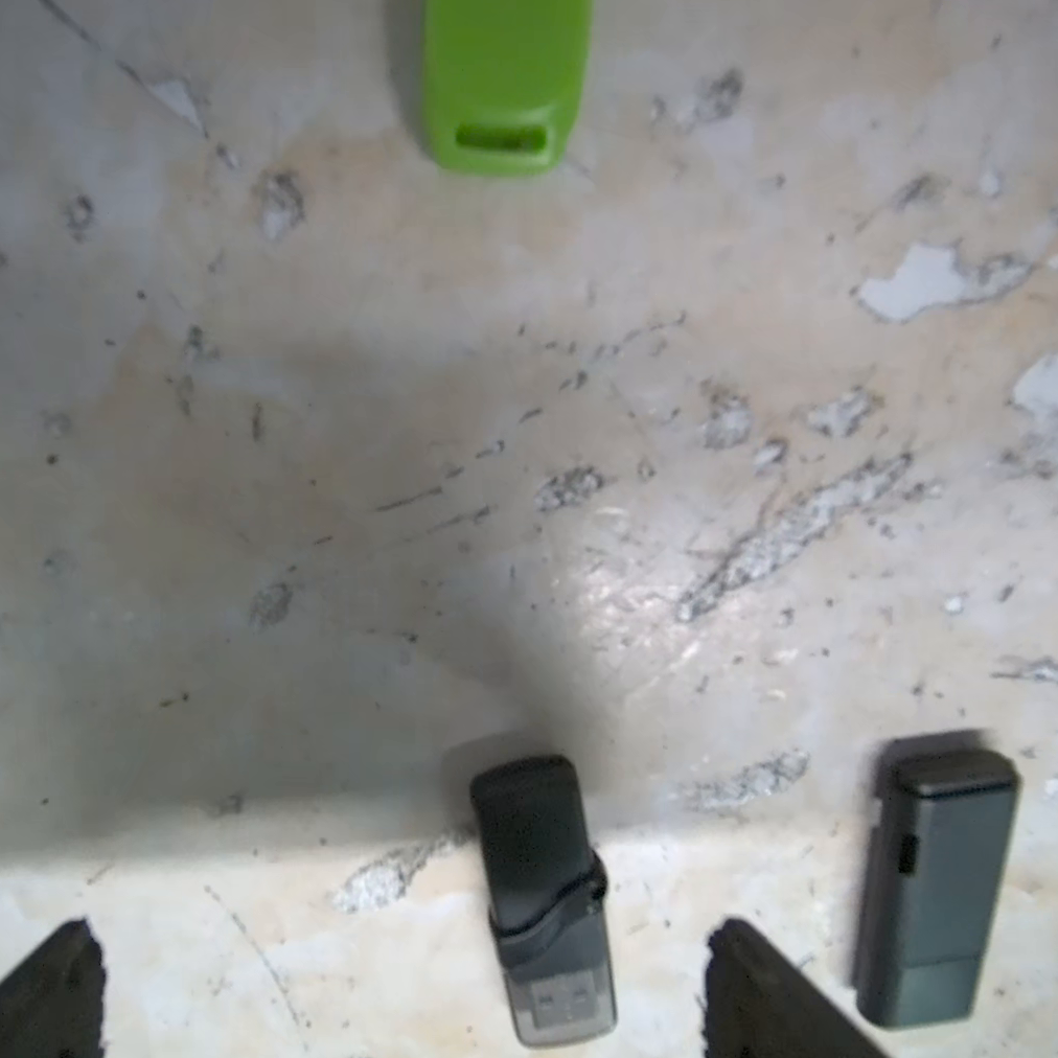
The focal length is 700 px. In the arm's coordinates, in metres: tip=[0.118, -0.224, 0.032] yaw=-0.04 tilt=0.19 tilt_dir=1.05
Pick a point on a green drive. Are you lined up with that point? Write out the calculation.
Green drive: pixel (506, 46)
Spot straight below the gripper: (420, 827)
Offset right in the picture ≈ 0.009 m
Offset up in the picture ≈ 0.102 m
Picture right, in the arm's axes = (cos(yaw), sin(yaw)) = (cos(-0.04), sin(-0.04)) = (0.999, -0.040)
Picture up, in the arm's axes = (-sin(yaw), cos(yaw)) = (0.040, 0.999)
Move = offset right × picture right + offset up × picture up = 0.009 × (0.999, -0.040) + 0.102 × (0.040, 0.999) = (0.013, 0.102) m
Target = tip + move = (0.118, -0.224) + (0.013, 0.102) = (0.131, -0.122) m
Distance to move = √(0.013² + 0.102²) = 0.103 m
Lined up (within 0.02 m)? 0.103 ≥ 0.02, so no
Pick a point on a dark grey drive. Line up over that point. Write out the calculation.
Dark grey drive: pixel (936, 880)
Spot straight below the gripper: (420, 827)
Offset right in the picture ≈ 0.087 m
Offset up in the picture ≈ -0.010 m
Picture right, in the arm's axes = (cos(yaw), sin(yaw)) = (cos(-0.04), sin(-0.04)) = (0.999, -0.040)
Picture up, in the arm's axes = (-sin(yaw), cos(yaw)) = (0.040, 0.999)
Move = offset right × picture right + offset up × picture up = 0.087 × (0.999, -0.040) + (-0.010) × (0.040, 0.999) = (0.087, -0.013) m
Target = tip + move = (0.118, -0.224) + (0.087, -0.013) = (0.205, -0.237) m
Distance to move = √(0.087² + (-0.013)²) = 0.088 m
Lined up to begin with (within 0.02 m)? 0.088 ≥ 0.02, so no
